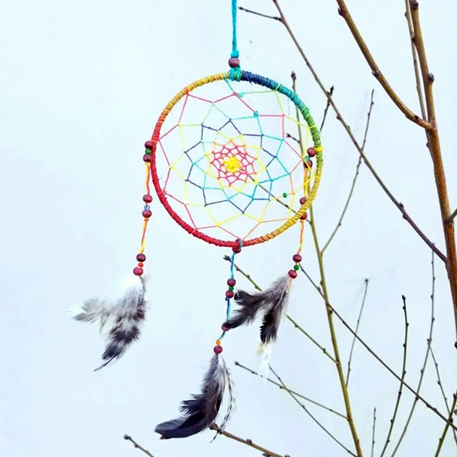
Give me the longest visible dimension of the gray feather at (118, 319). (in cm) 9.3 cm
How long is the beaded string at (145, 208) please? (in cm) 11.8 cm
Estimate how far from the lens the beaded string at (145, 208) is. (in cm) 78.6 cm
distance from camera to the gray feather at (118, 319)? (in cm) 80.2 cm
